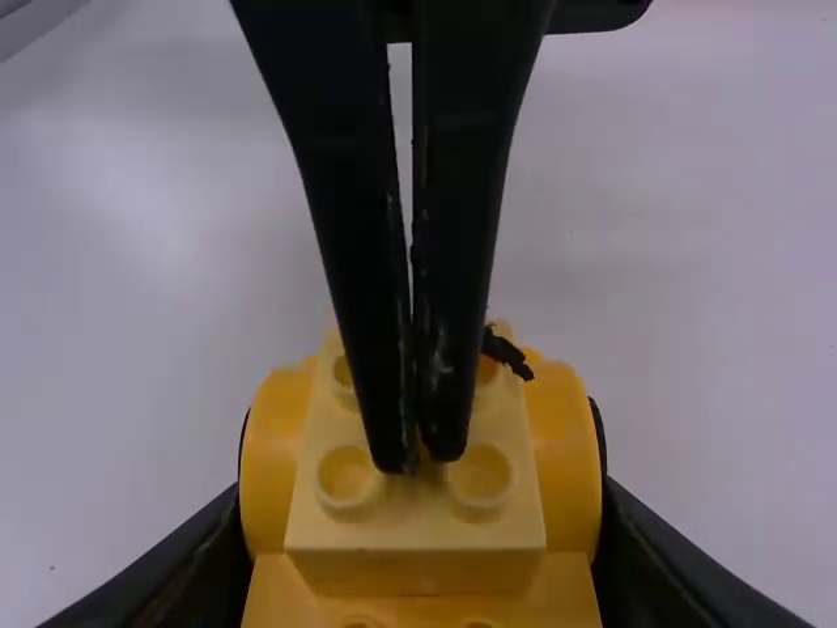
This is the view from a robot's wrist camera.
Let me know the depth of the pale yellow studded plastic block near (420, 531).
6.2 centimeters
